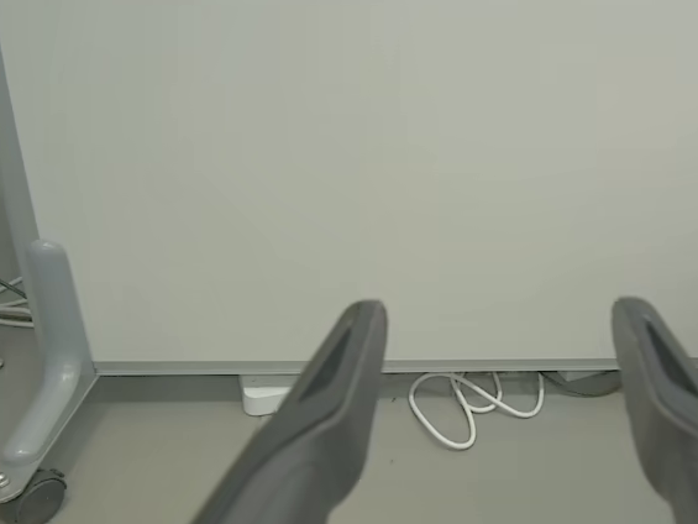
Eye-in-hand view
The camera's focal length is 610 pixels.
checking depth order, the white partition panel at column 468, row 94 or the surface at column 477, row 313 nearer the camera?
The white partition panel at column 468, row 94
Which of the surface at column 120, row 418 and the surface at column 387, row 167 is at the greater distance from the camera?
The surface at column 120, row 418
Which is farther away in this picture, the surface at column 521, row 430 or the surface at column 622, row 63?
The surface at column 521, row 430
